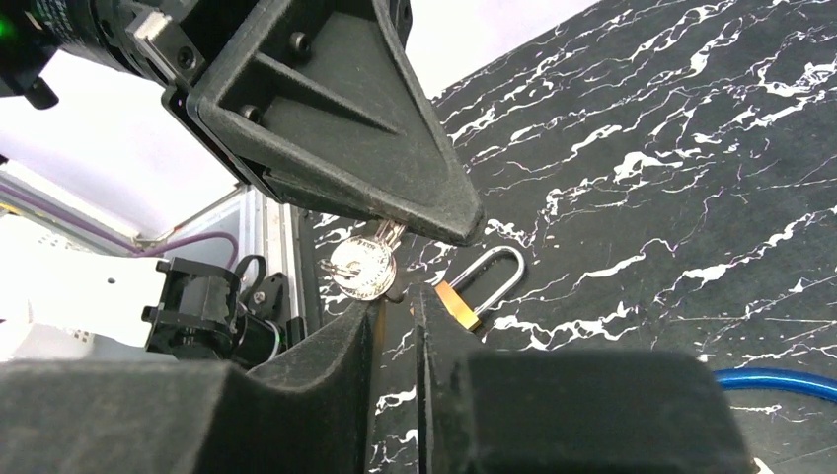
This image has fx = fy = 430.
For the fingers to line up with the padlock, the hand should shift 9.4 cm to the right.
Along the tool axis, the padlock sits beyond the tool tip by 17.4 cm.
